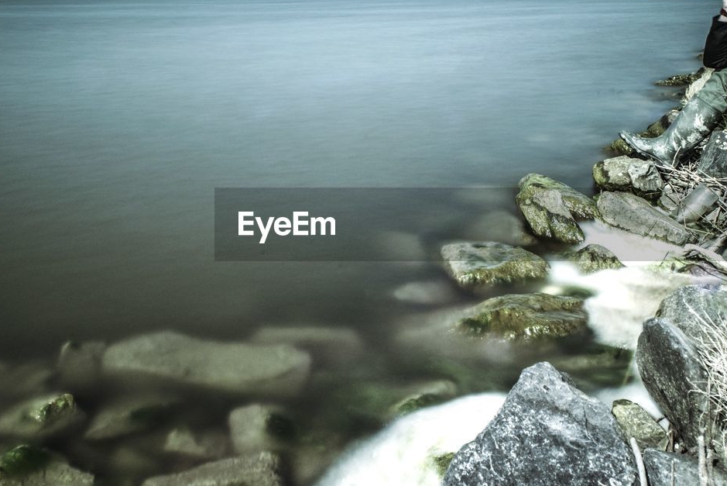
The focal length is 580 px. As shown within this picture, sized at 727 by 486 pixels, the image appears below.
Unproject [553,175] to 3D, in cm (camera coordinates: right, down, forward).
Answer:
(317, -112, 964)

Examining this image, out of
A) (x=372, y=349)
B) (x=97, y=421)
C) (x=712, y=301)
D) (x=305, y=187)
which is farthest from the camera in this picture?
(x=305, y=187)

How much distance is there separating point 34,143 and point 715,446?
1196cm

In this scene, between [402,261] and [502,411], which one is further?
[402,261]

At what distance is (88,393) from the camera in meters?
4.68

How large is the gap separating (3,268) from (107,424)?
3.33 meters

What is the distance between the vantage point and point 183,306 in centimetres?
590

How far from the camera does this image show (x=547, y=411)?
10.1 ft

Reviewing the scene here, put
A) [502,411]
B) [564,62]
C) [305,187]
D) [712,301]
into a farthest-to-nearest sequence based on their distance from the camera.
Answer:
[564,62]
[305,187]
[712,301]
[502,411]

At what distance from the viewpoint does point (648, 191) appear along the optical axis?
763 cm

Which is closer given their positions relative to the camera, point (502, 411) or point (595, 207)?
point (502, 411)

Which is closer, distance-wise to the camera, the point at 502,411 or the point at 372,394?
the point at 502,411

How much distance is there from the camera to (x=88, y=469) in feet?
13.0

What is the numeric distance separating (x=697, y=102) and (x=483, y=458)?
235 inches

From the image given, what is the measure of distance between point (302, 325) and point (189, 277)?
5.46ft

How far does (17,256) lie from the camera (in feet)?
22.6

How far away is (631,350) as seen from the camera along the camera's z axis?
16.0 ft

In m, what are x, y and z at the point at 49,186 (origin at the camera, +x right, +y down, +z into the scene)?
(-4.91, -0.89, 9.08)

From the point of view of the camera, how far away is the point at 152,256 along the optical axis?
6941 millimetres

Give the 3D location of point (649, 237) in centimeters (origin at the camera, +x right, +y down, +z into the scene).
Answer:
(327, -6, 664)

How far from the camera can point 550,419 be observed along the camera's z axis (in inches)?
119

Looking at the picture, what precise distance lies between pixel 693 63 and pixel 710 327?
22.1m

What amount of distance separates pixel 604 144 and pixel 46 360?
393 inches
